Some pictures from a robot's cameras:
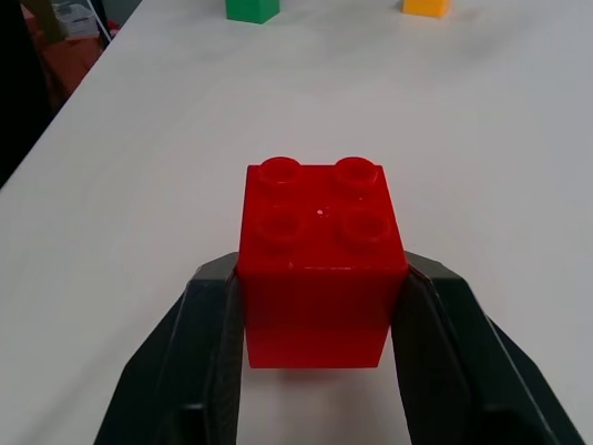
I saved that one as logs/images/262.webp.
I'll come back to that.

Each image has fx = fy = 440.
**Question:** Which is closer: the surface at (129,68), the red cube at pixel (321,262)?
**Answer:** red cube at pixel (321,262)

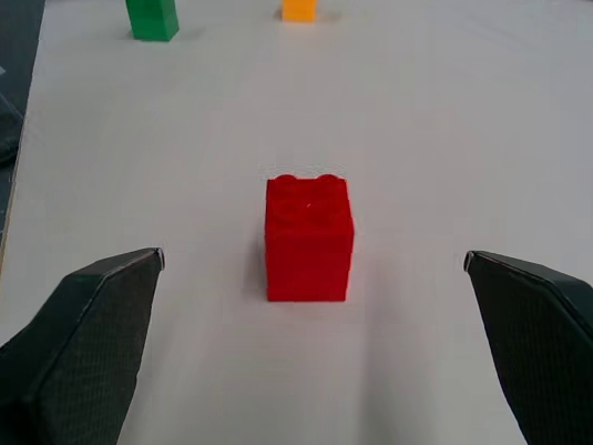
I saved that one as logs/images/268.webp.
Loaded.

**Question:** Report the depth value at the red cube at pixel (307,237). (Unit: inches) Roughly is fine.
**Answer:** 6

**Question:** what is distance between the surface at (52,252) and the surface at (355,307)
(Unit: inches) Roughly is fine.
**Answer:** 5

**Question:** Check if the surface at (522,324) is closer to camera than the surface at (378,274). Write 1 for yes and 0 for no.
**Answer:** 1

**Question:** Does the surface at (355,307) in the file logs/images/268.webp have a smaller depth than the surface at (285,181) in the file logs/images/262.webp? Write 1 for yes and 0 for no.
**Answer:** 0

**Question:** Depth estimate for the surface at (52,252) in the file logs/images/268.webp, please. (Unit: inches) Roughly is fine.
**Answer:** 7

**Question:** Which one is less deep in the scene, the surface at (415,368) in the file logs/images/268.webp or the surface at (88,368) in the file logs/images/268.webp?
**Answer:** surface at (88,368) in the file logs/images/268.webp

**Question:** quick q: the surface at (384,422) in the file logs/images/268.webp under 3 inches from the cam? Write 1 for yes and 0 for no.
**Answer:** 0

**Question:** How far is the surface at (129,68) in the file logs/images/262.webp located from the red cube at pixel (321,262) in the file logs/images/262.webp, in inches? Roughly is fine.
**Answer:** 9

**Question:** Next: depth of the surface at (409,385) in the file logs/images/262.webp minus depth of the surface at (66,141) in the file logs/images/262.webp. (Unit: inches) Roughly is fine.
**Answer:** -5

